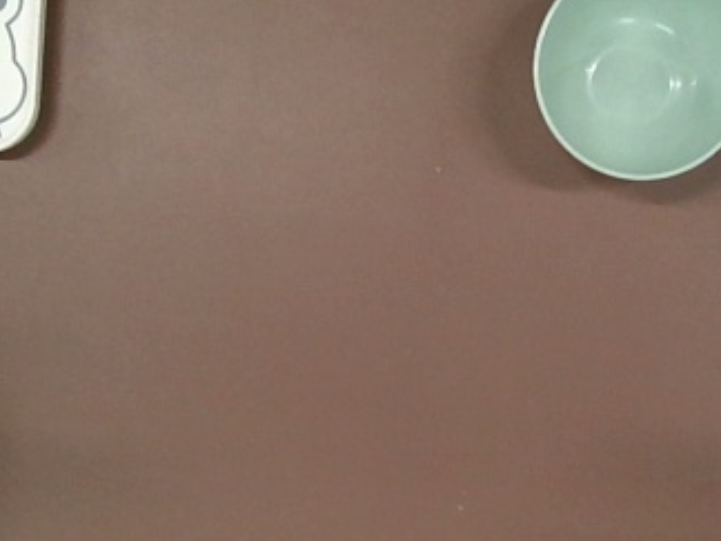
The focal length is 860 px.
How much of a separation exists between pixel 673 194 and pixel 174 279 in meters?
0.32

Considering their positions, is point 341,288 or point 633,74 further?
point 341,288

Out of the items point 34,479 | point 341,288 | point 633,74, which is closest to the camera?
point 633,74

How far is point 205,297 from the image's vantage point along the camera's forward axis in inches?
22.04

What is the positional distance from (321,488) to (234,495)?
0.188ft

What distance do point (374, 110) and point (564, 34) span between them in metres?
0.12

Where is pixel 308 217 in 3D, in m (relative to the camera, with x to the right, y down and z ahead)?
(-0.031, -0.032, 0.548)

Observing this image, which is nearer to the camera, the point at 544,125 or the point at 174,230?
the point at 544,125

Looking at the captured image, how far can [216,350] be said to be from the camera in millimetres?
560

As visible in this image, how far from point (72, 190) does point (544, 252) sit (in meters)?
0.30

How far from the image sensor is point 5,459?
1.918ft

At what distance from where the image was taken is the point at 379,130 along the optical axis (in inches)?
21.23

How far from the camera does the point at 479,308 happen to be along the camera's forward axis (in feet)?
1.75

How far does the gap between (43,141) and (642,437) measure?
16.48 inches

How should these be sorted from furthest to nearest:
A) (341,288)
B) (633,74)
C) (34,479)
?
(34,479)
(341,288)
(633,74)

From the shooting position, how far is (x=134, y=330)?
1.862 feet

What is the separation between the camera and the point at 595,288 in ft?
1.72

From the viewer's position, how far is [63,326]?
1.884 feet

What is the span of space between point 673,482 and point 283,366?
25.9 centimetres

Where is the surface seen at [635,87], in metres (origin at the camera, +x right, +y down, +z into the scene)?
(0.162, -0.108, 0.504)

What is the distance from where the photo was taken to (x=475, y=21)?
0.53 m

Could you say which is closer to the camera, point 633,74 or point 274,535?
point 633,74

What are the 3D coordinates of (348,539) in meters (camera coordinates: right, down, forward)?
(-0.008, 0.176, 0.553)
